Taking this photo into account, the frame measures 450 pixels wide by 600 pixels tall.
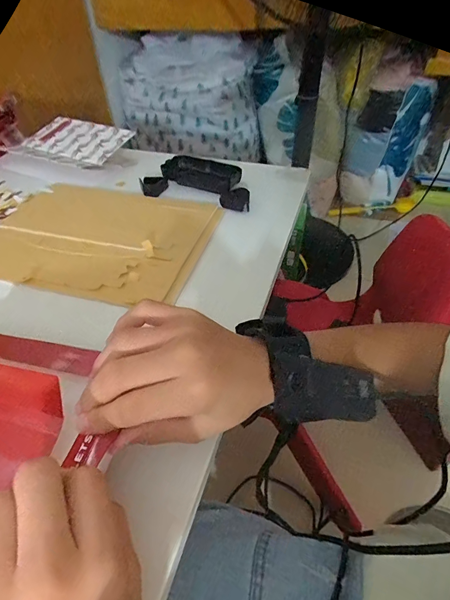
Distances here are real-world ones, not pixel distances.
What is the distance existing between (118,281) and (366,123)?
1198mm

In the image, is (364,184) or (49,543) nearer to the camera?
(49,543)

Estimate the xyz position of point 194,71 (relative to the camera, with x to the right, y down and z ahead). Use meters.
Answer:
(-0.103, -0.764, 1.193)

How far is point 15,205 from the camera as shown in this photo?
1.562 feet

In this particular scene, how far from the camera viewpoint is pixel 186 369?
0.192m

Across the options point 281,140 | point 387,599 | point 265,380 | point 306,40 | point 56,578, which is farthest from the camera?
point 281,140

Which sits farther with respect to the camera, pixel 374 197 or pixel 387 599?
pixel 374 197

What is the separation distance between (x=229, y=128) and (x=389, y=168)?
0.632 meters

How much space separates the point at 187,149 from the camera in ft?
4.314

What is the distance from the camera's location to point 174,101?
3.813ft

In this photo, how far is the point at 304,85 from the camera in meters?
0.915

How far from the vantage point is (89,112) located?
3.559ft

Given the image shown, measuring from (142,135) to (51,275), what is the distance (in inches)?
44.46

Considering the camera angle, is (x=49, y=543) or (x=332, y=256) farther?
(x=332, y=256)

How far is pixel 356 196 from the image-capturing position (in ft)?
4.706

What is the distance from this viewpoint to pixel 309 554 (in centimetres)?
31.6

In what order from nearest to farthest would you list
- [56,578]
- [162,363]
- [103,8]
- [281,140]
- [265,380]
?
[56,578]
[162,363]
[265,380]
[103,8]
[281,140]

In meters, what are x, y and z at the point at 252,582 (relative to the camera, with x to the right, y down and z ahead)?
(0.022, 0.227, 0.286)

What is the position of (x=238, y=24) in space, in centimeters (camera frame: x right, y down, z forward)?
(3.7, -75.3, 97.4)

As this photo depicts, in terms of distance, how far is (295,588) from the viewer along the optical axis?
288 millimetres

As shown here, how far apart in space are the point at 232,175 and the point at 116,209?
0.163m

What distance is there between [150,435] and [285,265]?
69.6 centimetres

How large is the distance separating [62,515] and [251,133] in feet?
4.528
